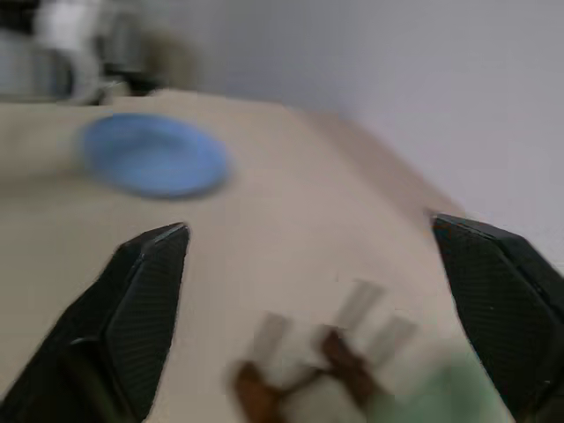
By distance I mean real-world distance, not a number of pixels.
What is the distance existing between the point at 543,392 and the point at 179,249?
0.085 m

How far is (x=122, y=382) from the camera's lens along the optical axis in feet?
0.204

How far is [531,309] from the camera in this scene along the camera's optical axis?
6.4 cm

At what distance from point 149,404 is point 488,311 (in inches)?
3.01

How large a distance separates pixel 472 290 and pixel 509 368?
0.018m

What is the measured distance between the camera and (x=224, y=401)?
26.6cm

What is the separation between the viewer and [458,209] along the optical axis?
72.7 centimetres

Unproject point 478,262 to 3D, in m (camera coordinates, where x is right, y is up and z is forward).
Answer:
(0.047, -0.012, 0.080)

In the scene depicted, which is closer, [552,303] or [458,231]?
[552,303]

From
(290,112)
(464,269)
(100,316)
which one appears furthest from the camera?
(290,112)

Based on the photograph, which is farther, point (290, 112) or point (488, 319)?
point (290, 112)

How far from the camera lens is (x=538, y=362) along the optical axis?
63 mm

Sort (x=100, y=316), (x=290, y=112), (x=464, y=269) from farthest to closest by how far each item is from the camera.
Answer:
(x=290, y=112) > (x=464, y=269) > (x=100, y=316)

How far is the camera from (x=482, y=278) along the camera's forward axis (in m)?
0.078

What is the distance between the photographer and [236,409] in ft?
0.866

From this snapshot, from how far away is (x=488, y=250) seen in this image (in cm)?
7.6

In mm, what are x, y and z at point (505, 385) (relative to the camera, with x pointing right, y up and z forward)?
(48, -37, 73)

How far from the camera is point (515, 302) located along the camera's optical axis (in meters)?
0.068

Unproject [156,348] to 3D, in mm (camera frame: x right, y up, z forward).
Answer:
(-26, -30, 76)

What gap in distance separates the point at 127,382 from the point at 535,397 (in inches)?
3.00
